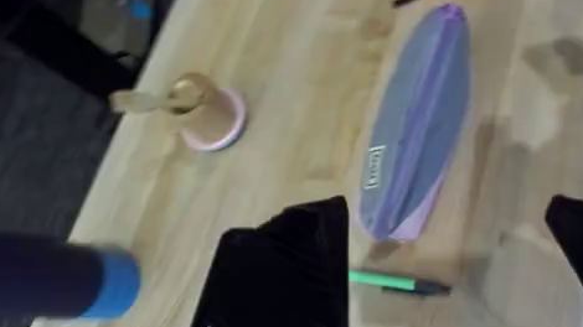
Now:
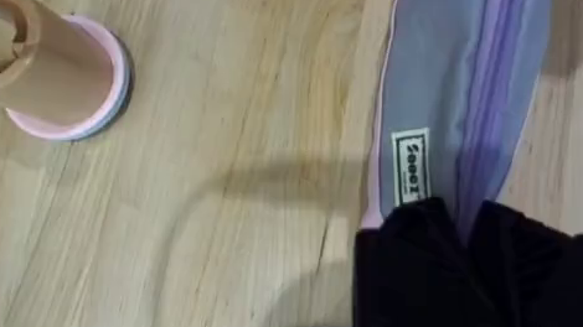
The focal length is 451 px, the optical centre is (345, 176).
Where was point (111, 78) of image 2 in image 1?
[235, 118]
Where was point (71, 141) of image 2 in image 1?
[211, 152]
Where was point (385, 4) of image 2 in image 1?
[388, 82]
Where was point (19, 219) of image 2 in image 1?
[180, 192]
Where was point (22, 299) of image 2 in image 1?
[176, 233]
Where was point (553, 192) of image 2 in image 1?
[477, 192]
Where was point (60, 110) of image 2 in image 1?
[209, 133]
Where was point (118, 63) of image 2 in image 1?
[239, 111]
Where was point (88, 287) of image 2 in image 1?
[210, 230]
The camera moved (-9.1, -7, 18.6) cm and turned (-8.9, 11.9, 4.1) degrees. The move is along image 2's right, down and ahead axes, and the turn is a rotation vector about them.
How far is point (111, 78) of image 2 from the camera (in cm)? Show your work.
Match in image 1: (235, 118)
Lens distortion: small
With the camera's turn undone = (235, 118) rotated by (8.9, -11.9, -4.1) degrees = (116, 49)
Parallax in y = 49 - 78 = -29 px
Pixels from centre = 49 - 176 = -127 px
Depth = (focal length · move down - pixels from centre · move ahead) / parallax = (451 · (-7) - (-127) · 18.6) / (-29) = (-3157 - (-2362.2)) / (-29) = -794.8 / (-29) = 27.4 cm
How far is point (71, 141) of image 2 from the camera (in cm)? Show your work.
Match in image 1: (211, 152)
Lens distortion: small
With the camera's turn undone = (211, 152) rotated by (8.9, -11.9, -4.1) degrees = (92, 89)
Parallax in y = 89 - 141 = -52 px
Pixels from centre = 89 - 176 = -87 px
Depth = (focal length · move down - pixels from centre · move ahead) / parallax = (451 · (-7) - (-87) · 18.6) / (-52) = (-3157 - (-1618.2)) / (-52) = -1538.8 / (-52) = 29.6 cm
